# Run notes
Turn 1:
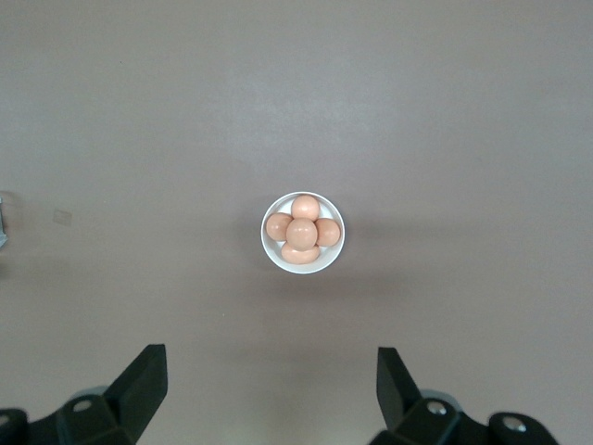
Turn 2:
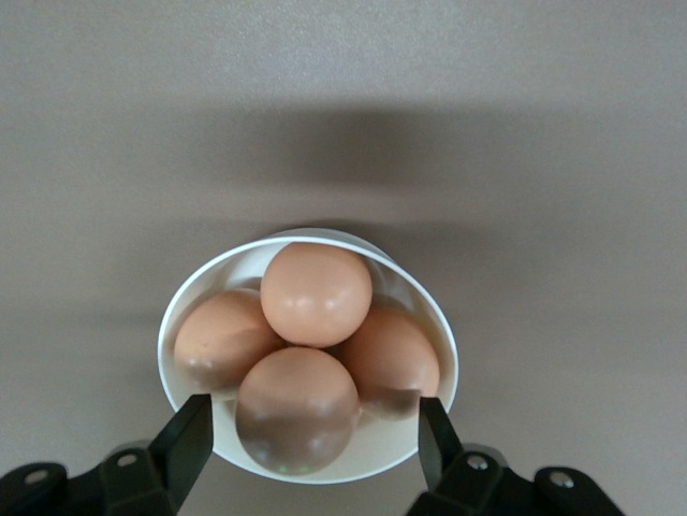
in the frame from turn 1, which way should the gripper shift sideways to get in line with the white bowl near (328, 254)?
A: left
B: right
B

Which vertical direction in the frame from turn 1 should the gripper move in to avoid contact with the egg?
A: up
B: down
B

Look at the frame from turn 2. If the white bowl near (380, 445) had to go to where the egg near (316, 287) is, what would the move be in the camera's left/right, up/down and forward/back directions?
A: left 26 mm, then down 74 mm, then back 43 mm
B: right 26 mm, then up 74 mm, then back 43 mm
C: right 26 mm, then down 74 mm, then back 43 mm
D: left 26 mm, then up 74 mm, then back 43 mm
D

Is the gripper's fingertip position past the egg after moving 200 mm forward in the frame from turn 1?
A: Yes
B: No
B

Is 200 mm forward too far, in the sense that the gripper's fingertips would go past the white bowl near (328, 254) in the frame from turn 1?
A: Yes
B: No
B

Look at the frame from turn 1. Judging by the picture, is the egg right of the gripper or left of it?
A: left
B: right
B

